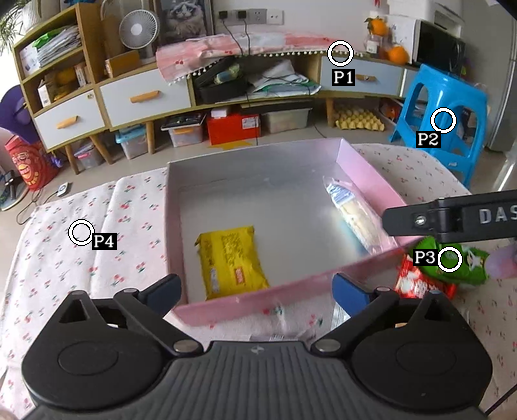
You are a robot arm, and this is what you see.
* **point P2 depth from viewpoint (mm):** 633
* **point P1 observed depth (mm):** 785
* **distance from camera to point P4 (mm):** 271
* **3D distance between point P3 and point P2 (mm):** 791
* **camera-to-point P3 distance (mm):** 177
